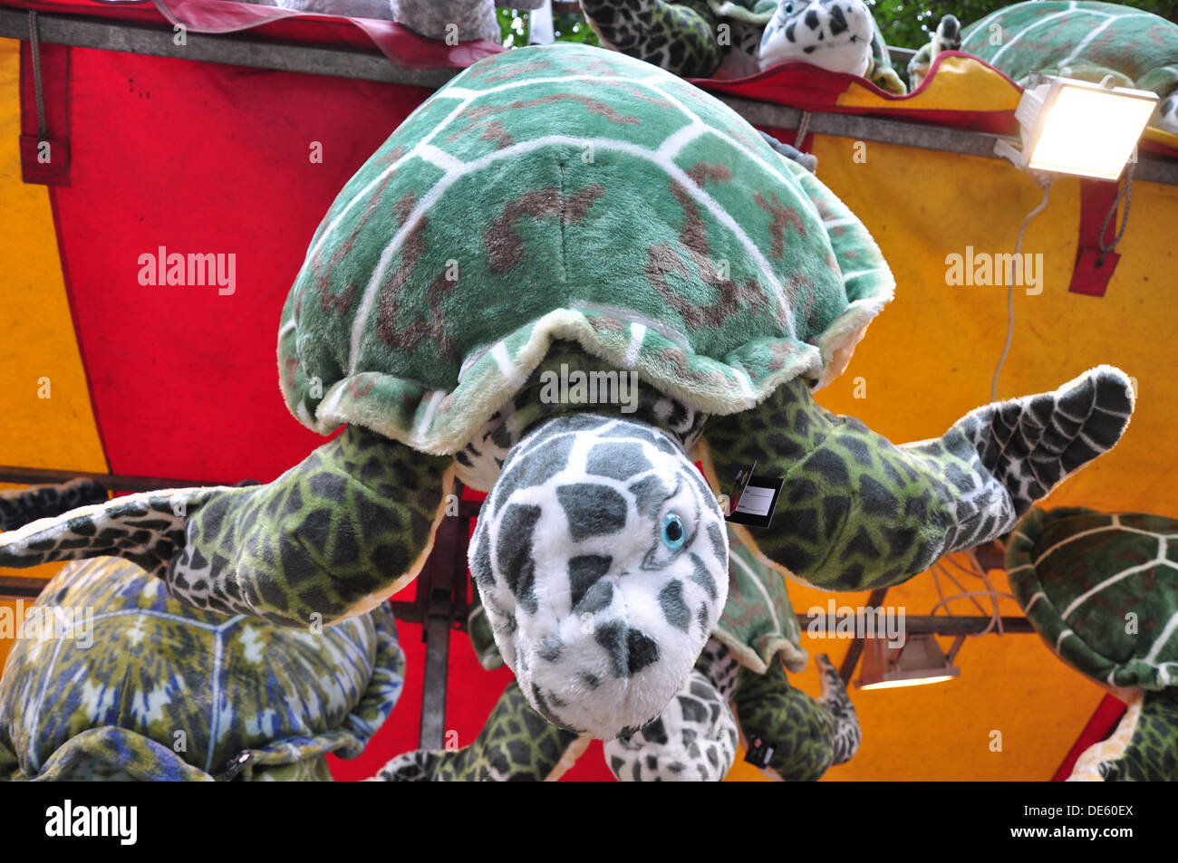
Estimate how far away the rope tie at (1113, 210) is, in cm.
227.1
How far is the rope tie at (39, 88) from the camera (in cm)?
188.5
